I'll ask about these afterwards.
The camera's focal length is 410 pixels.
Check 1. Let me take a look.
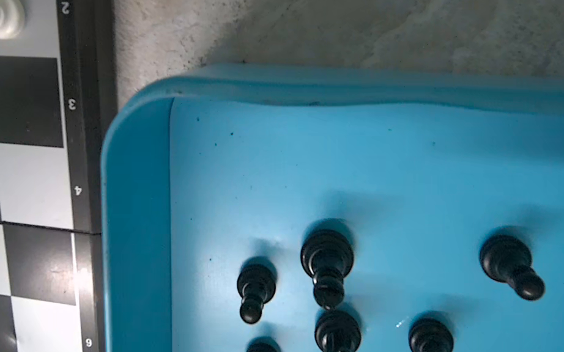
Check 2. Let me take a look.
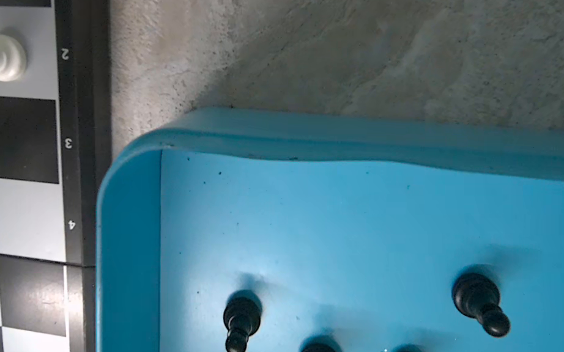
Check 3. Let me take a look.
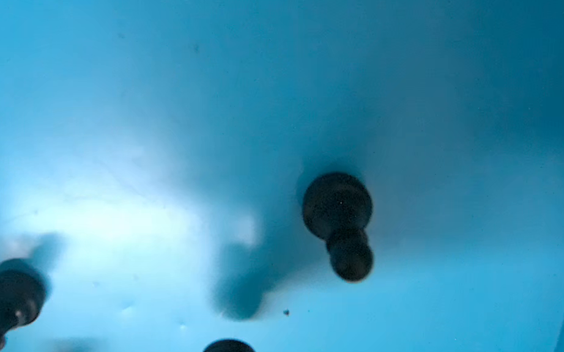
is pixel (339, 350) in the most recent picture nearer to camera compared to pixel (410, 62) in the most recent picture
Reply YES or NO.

NO

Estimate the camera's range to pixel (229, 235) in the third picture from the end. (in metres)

Around 0.167 m.

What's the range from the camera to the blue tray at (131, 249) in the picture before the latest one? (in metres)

Maybe 0.136 m.

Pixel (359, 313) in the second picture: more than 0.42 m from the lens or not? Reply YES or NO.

NO

